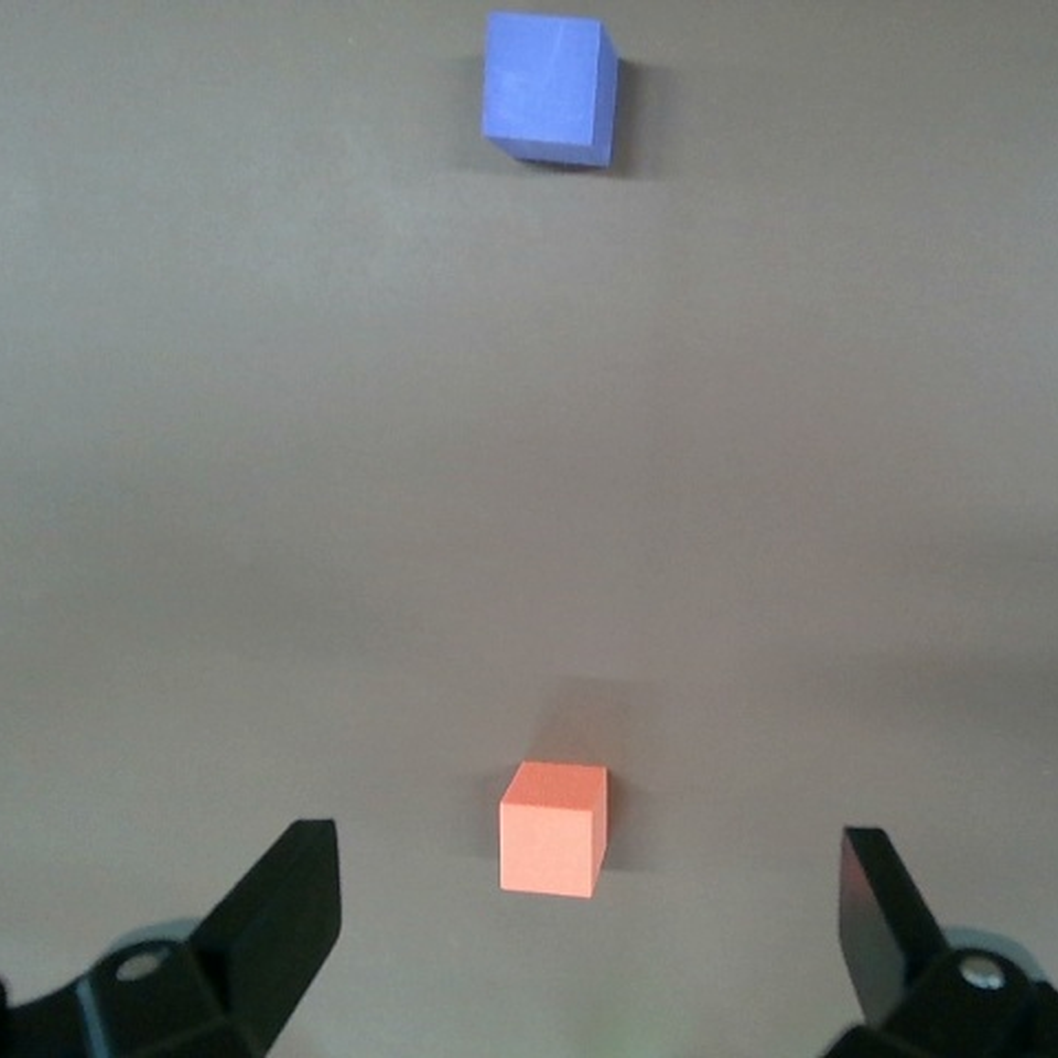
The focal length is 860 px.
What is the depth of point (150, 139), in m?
0.52
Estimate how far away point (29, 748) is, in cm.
63.5
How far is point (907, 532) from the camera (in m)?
0.54
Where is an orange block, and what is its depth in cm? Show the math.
Location: (554, 832)
Edges: (548, 893), (558, 764)
Size in the image = √((558 − 548)² + (893 − 764)²) = 129 px
Actual size ≈ 8.4 cm
Distance from the camera = focal length × actual size / size in the image = 860 × 8.4 / 129 = 56.0 cm
